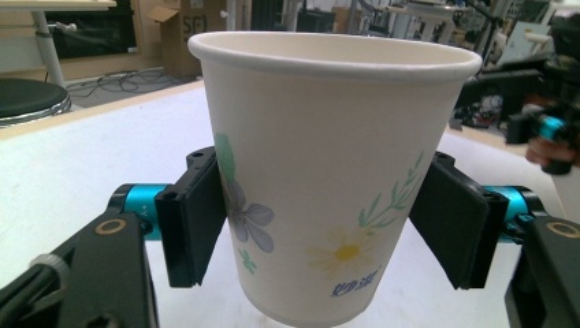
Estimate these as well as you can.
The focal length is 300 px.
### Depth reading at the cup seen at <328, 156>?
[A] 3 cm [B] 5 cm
[B]

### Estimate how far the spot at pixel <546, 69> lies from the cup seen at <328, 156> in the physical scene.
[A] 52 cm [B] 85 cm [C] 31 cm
[C]

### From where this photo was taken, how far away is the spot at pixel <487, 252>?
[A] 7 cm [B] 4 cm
[A]

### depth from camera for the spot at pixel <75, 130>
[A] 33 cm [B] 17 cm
[A]

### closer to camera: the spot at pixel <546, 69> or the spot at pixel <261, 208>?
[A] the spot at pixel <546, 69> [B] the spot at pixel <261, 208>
[B]

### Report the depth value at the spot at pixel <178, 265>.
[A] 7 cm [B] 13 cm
[A]

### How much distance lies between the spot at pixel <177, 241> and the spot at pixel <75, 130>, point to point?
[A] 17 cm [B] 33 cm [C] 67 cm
[B]

